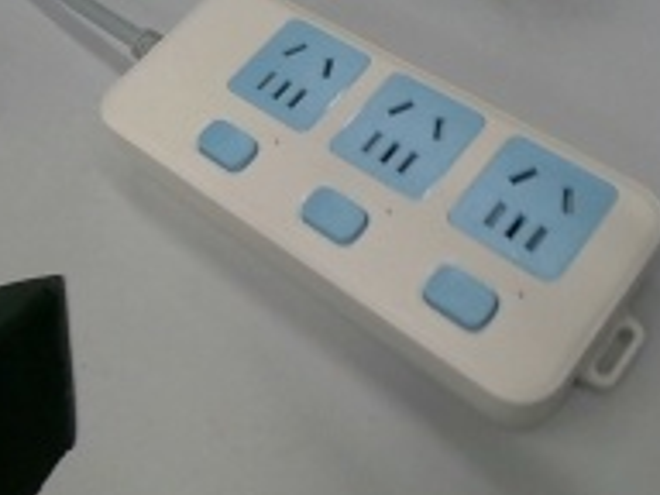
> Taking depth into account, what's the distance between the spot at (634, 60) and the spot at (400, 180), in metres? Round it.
0.10
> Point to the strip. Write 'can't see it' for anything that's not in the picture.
(383, 190)
